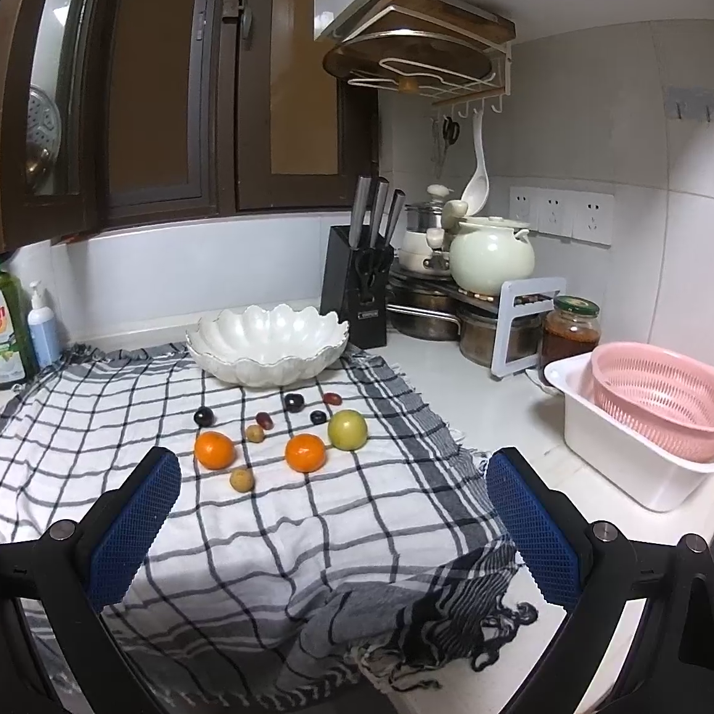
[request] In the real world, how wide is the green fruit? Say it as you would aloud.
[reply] five centimetres
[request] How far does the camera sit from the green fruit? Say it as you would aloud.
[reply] forty-three centimetres
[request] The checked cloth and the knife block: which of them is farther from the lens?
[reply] the knife block
